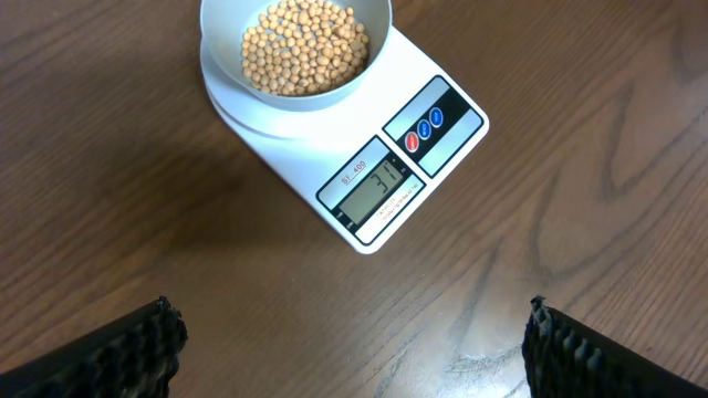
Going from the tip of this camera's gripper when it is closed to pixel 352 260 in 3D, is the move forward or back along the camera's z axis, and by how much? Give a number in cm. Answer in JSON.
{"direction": "forward", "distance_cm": 18.2}

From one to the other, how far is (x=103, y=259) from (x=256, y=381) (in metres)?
0.146

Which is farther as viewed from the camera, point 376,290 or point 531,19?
point 531,19

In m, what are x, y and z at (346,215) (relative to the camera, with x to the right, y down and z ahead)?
(-0.008, 0.012, 0.265)

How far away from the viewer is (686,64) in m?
0.329

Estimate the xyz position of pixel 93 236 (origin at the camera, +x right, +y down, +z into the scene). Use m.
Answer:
(-0.200, 0.028, 0.270)

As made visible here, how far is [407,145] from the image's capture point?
278 mm

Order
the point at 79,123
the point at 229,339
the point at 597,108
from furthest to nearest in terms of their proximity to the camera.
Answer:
the point at 597,108, the point at 79,123, the point at 229,339

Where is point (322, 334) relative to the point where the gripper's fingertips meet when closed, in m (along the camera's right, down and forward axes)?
(-0.025, 0.066, 0.170)

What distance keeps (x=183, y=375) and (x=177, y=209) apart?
12.1 centimetres

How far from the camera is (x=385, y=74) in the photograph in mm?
283

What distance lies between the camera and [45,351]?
0.829 ft

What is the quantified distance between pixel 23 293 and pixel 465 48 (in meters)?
0.400

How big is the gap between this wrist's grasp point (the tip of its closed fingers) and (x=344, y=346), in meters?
0.185

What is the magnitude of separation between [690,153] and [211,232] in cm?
41.1

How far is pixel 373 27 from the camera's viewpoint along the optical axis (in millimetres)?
246

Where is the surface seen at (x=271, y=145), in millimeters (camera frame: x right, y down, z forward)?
(-64, -40, 267)

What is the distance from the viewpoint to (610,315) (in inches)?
11.03

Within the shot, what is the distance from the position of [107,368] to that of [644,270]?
0.358 meters

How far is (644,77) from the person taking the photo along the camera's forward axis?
1.062 feet

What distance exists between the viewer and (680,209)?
301 mm

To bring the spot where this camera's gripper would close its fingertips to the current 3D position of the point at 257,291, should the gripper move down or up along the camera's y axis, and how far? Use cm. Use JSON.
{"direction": "down", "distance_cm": 3.5}

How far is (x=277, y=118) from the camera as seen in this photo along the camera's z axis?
0.256 meters

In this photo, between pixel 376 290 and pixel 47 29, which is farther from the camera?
pixel 47 29

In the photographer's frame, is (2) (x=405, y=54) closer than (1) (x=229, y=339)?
No

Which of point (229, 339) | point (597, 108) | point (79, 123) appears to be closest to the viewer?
point (229, 339)
